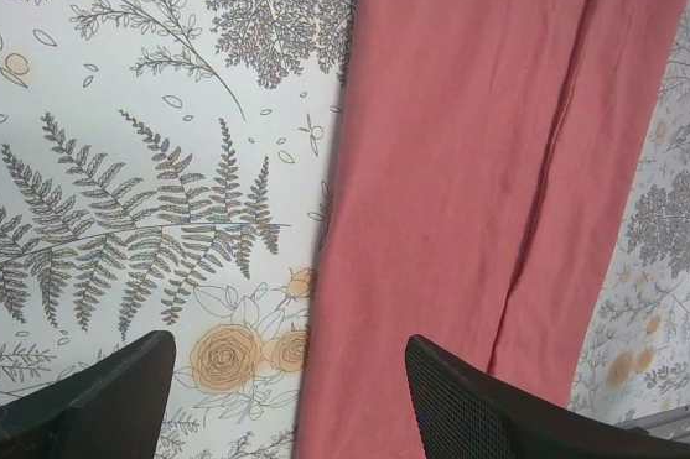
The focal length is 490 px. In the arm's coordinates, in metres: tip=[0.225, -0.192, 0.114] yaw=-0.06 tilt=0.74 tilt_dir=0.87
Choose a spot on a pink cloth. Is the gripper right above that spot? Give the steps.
Pink cloth: at (502, 99)
Going straight down, the gripper lands at: (187, 269)
Offset right in the picture ~ 0.193 m
Offset up in the picture ~ 0.083 m
Picture right, in the arm's axes = (cos(yaw), sin(yaw)) = (cos(-0.06), sin(-0.06)) = (0.998, -0.060)
Picture up, in the arm's axes = (-sin(yaw), cos(yaw)) = (0.060, 0.998)
Move = offset right * picture right + offset up * picture up = 0.193 * (0.998, -0.060) + 0.083 * (0.060, 0.998) = (0.198, 0.071) m
Target = tip + move = (0.225, -0.192) + (0.198, 0.071) = (0.423, -0.121) m
Distance to move = sqrt(0.198**2 + 0.071**2) = 0.210 m
Lined up (within 0.02 m)? 0.210 >= 0.02, so no
